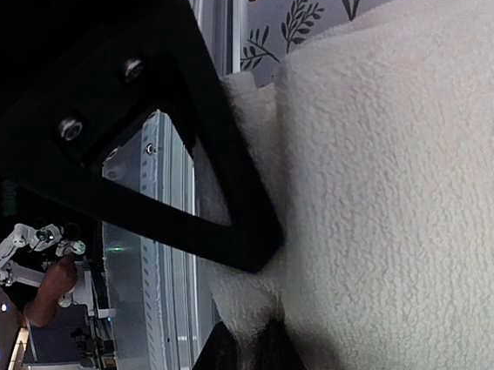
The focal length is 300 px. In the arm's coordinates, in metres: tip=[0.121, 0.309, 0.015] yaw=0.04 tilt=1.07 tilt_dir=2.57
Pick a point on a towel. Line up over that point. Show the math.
Towel: pixel (383, 133)
Where the gripper would land: (279, 322)
Offset right in the picture: about 0.046 m
Offset up in the picture: about 0.059 m
Picture right, in the arm's axes = (cos(yaw), sin(yaw)) = (cos(0.04), sin(0.04)) = (0.999, 0.040)
Picture up, in the arm's axes = (-sin(yaw), cos(yaw)) = (-0.040, 0.999)
Move = offset right * picture right + offset up * picture up = 0.046 * (0.999, 0.040) + 0.059 * (-0.040, 0.999) = (0.044, 0.061) m
Goal = tip + move = (0.121, 0.309) + (0.044, 0.061) = (0.165, 0.370) m
Length of the move = sqrt(0.044^2 + 0.061^2) = 0.075 m
Lined up to begin with (within 0.02 m)? 0.075 >= 0.02, so no
